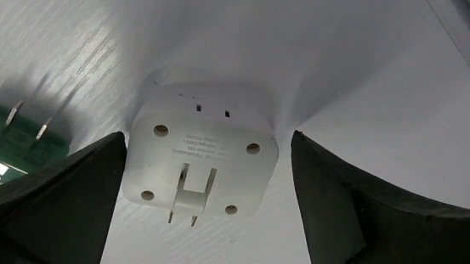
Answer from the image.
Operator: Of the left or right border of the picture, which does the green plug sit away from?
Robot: right
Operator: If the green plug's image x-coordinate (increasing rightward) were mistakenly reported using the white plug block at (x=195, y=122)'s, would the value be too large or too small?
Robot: too large
